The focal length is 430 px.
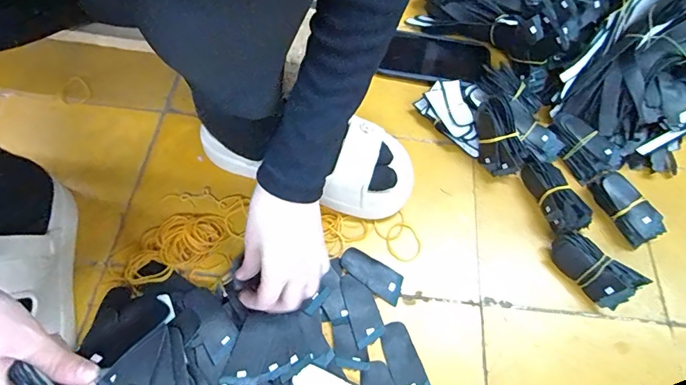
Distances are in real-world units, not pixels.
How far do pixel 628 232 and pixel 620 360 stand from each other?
13.8 cm

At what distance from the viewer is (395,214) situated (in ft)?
1.641

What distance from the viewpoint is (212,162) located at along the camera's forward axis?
0.513 meters

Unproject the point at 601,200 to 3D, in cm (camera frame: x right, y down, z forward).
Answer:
(30.0, 0.9, 49.9)

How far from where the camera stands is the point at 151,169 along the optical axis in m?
0.517

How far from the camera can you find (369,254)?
47.9cm

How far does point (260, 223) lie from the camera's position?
362 millimetres

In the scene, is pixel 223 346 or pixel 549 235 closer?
pixel 223 346

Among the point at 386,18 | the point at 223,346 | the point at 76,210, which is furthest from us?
the point at 76,210

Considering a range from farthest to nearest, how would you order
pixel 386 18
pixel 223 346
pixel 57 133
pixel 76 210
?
pixel 57 133 > pixel 76 210 > pixel 223 346 > pixel 386 18

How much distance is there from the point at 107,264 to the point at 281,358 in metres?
0.210

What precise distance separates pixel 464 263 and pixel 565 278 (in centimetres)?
11.0

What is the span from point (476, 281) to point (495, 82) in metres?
0.259

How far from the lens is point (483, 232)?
0.494m

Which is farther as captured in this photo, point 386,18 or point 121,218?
point 121,218

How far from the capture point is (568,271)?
1.550ft

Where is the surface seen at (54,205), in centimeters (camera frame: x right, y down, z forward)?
(-29.5, 1.3, 44.0)

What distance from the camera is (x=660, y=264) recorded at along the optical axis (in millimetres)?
483

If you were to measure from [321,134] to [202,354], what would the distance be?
0.236m

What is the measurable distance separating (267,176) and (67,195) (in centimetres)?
26.9

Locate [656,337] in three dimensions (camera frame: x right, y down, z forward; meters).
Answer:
(0.323, 0.149, 0.448)

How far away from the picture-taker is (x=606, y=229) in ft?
1.643
